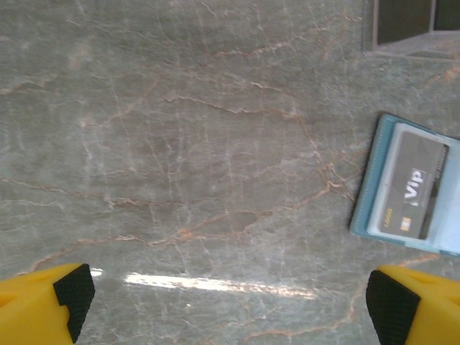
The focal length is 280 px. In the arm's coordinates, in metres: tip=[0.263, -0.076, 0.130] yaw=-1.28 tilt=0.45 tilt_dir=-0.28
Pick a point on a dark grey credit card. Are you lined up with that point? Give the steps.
Dark grey credit card: pixel (420, 159)
Where the gripper would land: (191, 207)
Error right in the image ≈ 0.194 m
Error up in the image ≈ 0.031 m
Image right, in the arm's axes = (cos(yaw), sin(yaw)) = (cos(-1.28), sin(-1.28)) = (0.287, -0.958)
Image up, in the arm's axes = (-sin(yaw), cos(yaw)) = (0.958, 0.287)
Move = error right · image right + error up · image up = 0.194 · (0.287, -0.958) + 0.031 · (0.958, 0.287) = (0.085, -0.177) m
Goal = tip + move = (0.263, -0.076) + (0.085, -0.177) = (0.348, -0.253) m
Length of the move = √(0.085² + (-0.177)²) = 0.196 m
Lined up (within 0.02 m)? 0.196 ≥ 0.02, so no
